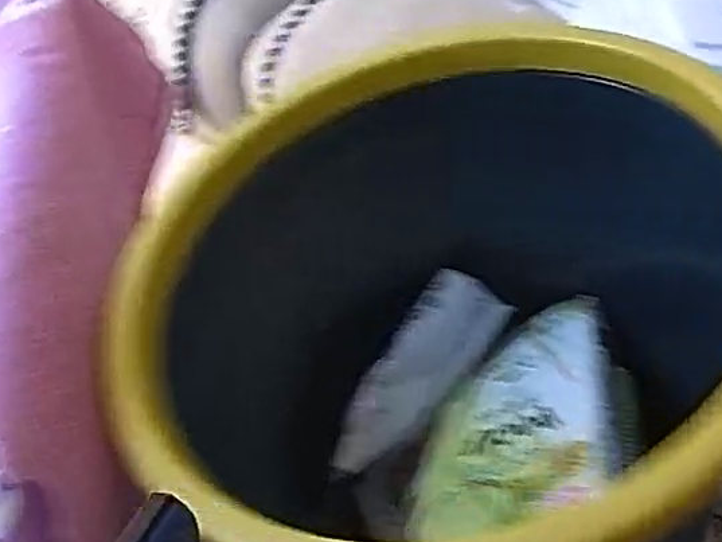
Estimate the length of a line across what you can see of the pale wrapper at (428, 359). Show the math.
Physical size: about 11.0 cm
Opposite edges: (343, 475), (482, 286)
Apparent size = sqrt((482 - 343)^2 + (475 - 286)^2) = 235 px
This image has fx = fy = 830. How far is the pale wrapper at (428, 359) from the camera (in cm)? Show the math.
Distance = focal length * physical size / apparent size = 830 * 11.0 / 235 = 38.9 cm
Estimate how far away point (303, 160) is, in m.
0.333
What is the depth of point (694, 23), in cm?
50.8
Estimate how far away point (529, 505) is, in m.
0.288
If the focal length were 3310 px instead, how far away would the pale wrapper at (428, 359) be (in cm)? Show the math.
Distance = focal length * physical size / apparent size = 3310 * 11.0 / 235 = 154.9 cm
